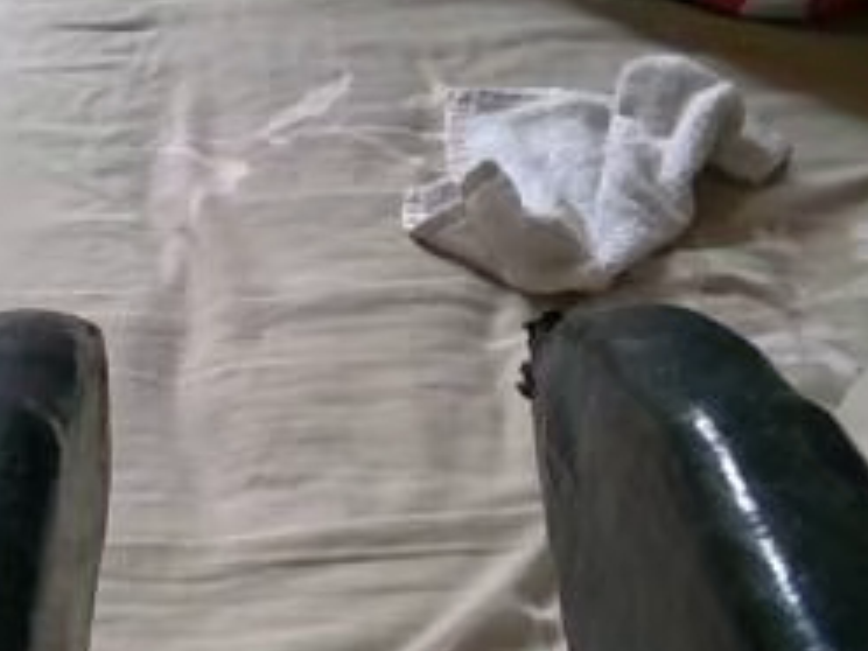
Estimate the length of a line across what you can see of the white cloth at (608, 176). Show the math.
Actual size ~ 19.8 cm
Opposite edges: (405, 210), (785, 147)
Size in the image = sqrt((785 - 405)**2 + (210 - 147)**2) = 385 px
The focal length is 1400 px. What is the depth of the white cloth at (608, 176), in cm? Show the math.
Depth = focal length * actual size / size in the image = 1400 * 19.8 / 385 = 72.0 cm
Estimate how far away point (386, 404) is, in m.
0.60
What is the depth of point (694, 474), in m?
0.07
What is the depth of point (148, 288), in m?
0.67
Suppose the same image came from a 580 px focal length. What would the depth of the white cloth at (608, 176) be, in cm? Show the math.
Depth = focal length * actual size / size in the image = 580 * 19.8 / 385 = 29.8 cm
